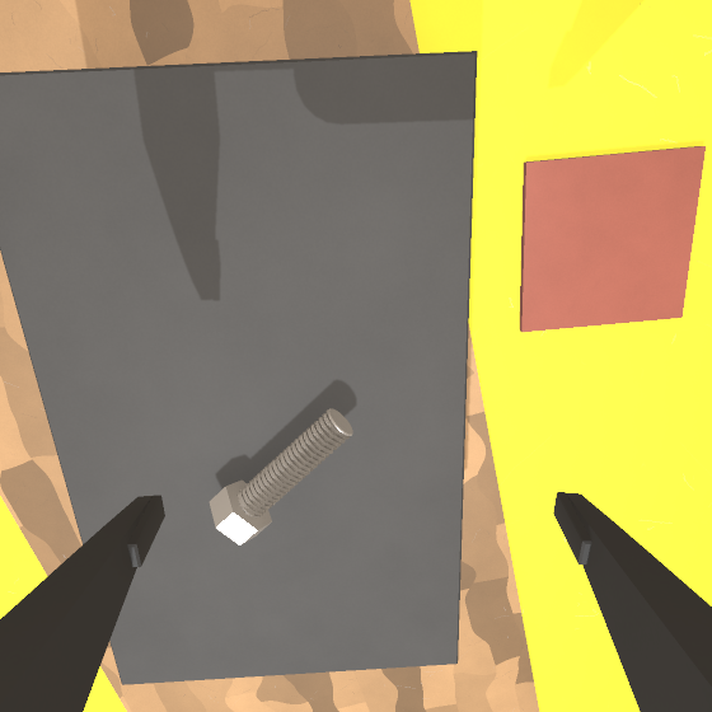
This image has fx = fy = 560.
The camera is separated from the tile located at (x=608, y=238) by 27.0 centimeters.
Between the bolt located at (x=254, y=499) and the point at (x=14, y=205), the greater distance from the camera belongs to the bolt located at (x=254, y=499).
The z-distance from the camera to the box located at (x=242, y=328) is 18.1 centimeters.
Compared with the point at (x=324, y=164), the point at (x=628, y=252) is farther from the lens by 10.9 centimeters.
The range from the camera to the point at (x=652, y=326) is 29.2 centimeters.
